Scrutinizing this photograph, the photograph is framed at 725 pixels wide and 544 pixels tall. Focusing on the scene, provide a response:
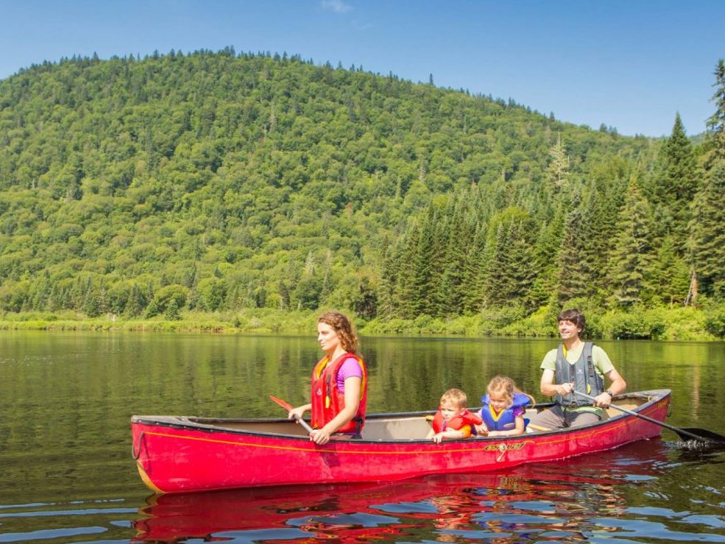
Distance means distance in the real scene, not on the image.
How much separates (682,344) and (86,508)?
53655mm

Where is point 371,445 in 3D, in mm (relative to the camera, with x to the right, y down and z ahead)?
(146, 2753, 12151)

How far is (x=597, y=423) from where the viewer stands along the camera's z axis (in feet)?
49.5

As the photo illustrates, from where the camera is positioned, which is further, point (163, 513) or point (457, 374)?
point (457, 374)

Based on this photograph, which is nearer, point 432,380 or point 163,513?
point 163,513

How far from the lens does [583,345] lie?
15.2 m

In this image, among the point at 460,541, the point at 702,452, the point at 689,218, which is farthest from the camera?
the point at 689,218

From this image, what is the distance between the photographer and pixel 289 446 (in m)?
11.6

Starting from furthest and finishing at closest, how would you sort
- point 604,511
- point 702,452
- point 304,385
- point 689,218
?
point 689,218 > point 304,385 > point 702,452 > point 604,511

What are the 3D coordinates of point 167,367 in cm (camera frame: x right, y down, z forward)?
(-957, 469, 3746)

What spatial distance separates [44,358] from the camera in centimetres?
4423

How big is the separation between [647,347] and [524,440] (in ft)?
137

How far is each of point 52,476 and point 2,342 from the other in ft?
204

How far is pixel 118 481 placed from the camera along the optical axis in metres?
12.4

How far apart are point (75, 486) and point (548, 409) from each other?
931 centimetres

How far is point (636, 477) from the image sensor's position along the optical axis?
43.5 feet

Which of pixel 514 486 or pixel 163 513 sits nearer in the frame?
pixel 163 513

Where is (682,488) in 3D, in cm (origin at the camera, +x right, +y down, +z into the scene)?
(516, 349, 1234)

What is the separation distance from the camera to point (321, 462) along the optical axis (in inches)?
468

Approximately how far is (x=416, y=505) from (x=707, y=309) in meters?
59.1

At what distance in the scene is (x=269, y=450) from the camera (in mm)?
11480

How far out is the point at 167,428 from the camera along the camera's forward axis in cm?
1078

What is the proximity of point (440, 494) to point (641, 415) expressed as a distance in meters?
6.08
